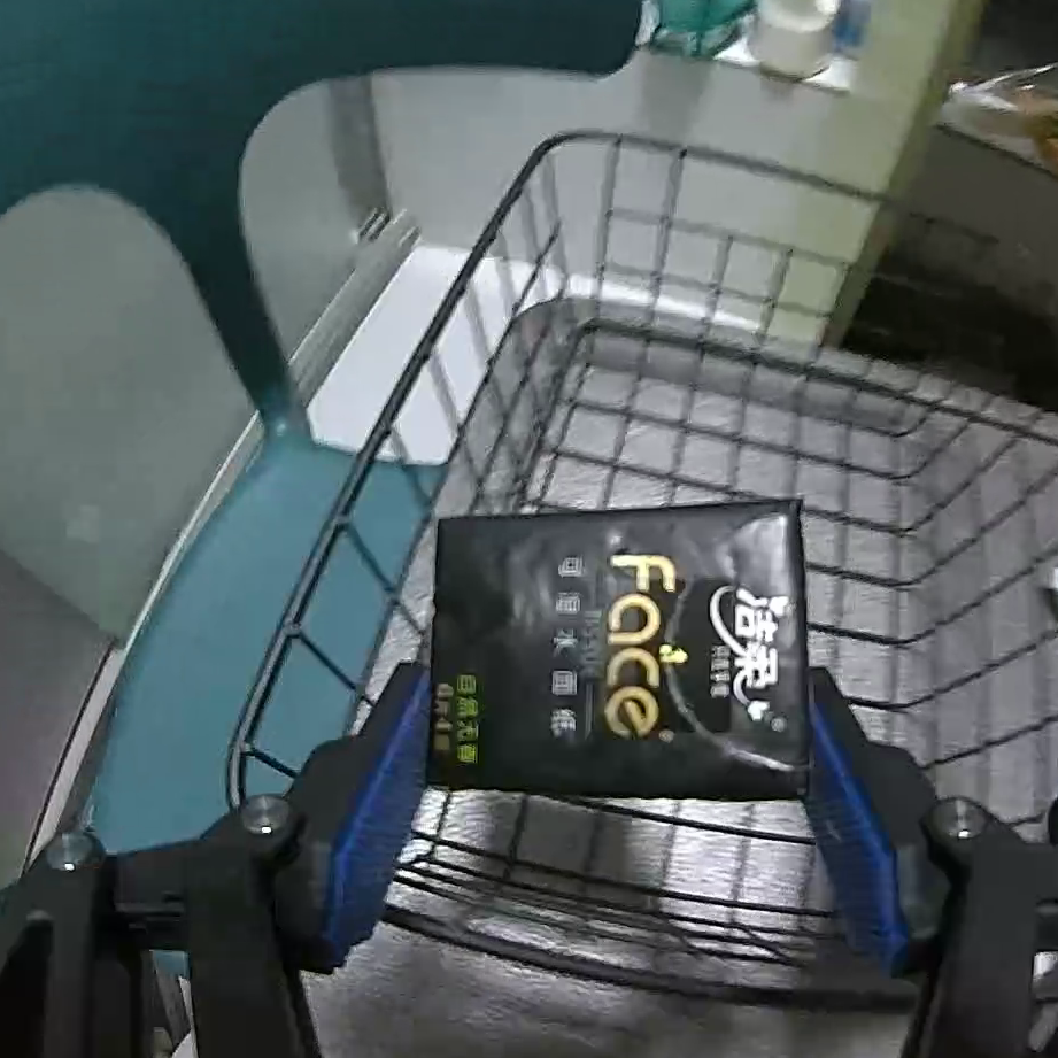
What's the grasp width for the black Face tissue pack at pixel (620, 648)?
Side to side, the width of the black Face tissue pack at pixel (620, 648) is about 6 cm.
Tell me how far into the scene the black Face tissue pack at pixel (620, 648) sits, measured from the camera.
The range from the camera to the black Face tissue pack at pixel (620, 648) is 11 cm.
